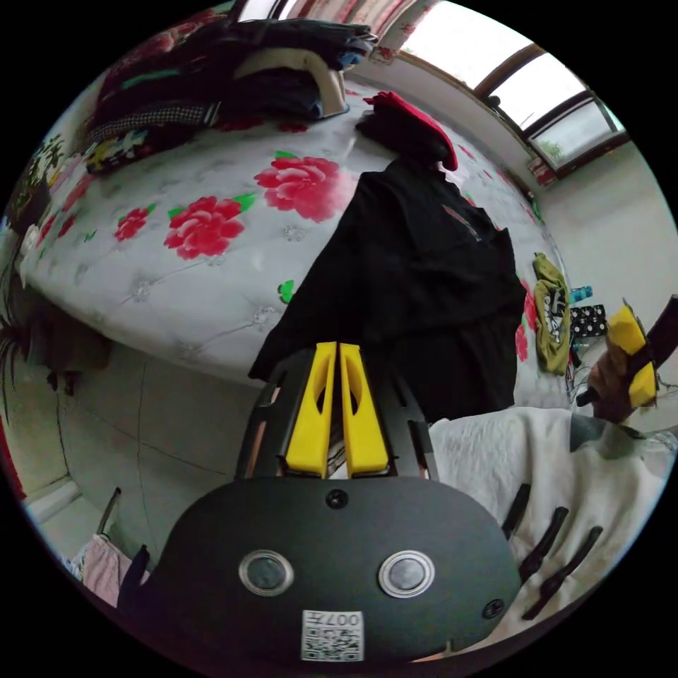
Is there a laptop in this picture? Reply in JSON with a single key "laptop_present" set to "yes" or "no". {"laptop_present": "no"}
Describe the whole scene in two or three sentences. A fisheye view shows a dark gripper with yellow jaws in front of a bed with a white cover printed with red flowers. A black garment is spread out on the bed, with piles of dark clothes behind it and a window at the upper right. A hand near another yellow and black device is visible at the right side.
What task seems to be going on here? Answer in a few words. Folding clothes
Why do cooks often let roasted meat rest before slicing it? Resting helps the meat hold on to more of its juices when it is cut.
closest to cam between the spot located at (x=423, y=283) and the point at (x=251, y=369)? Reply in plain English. Looking at the spot located at (x=423, y=283) and the point at (x=251, y=369), the camera sits closer to the point at (x=251, y=369).
